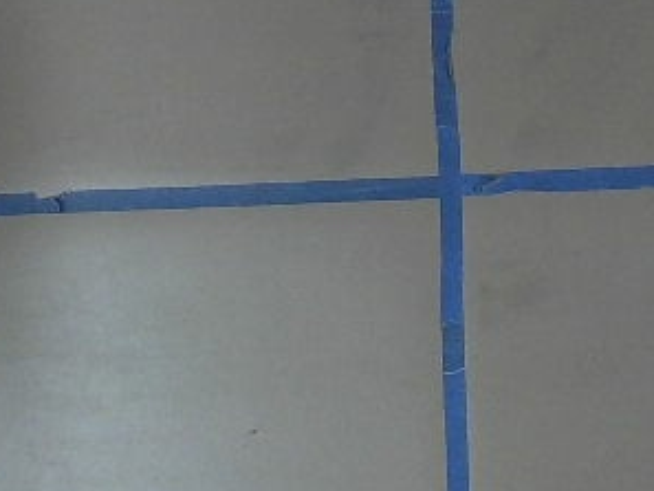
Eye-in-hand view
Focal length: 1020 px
1. How far into the scene is point (x=78, y=188), counting from the camera? I need it in m.
around 0.48 metres
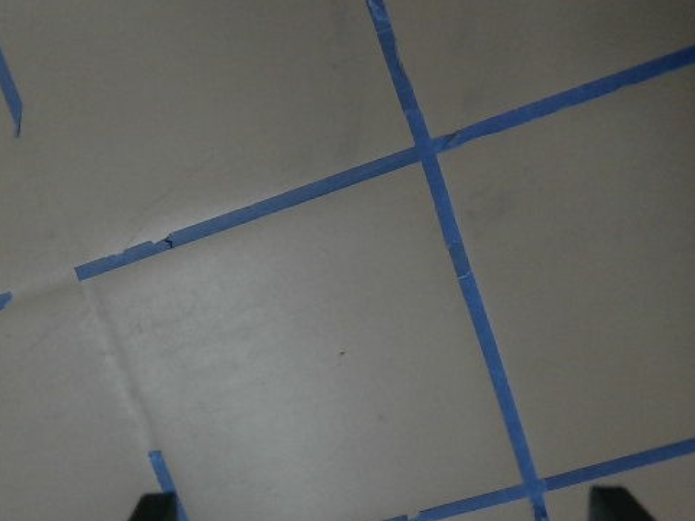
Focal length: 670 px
2. How far into the scene is point (x=408, y=173), counting from the camera? I need it in m.
around 0.43 metres
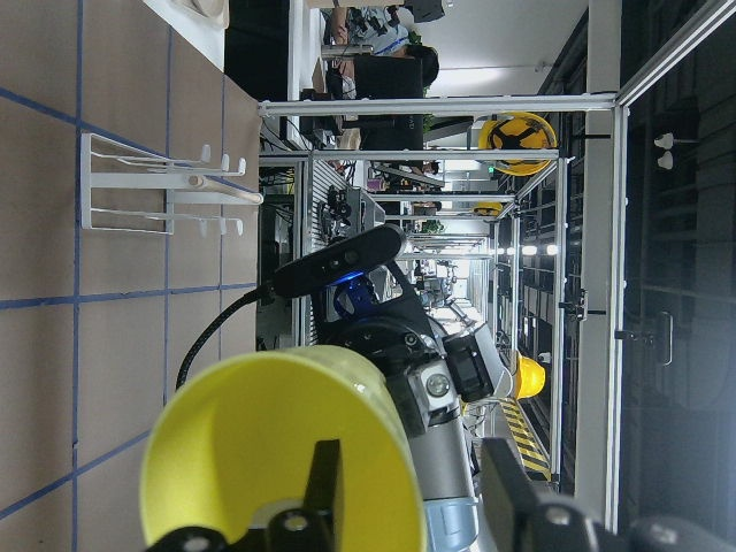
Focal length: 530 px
3. How far into the scene is point (x=175, y=367), counting from the camera? I need it in m.
around 1.00 metres
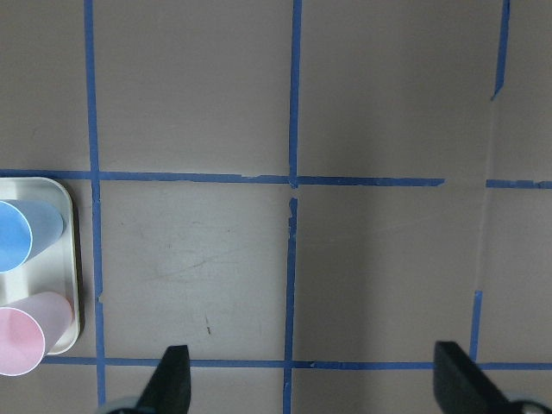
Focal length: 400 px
4. How far into the scene is point (x=498, y=309), counting from the camera? I need it in m.
around 0.51 metres
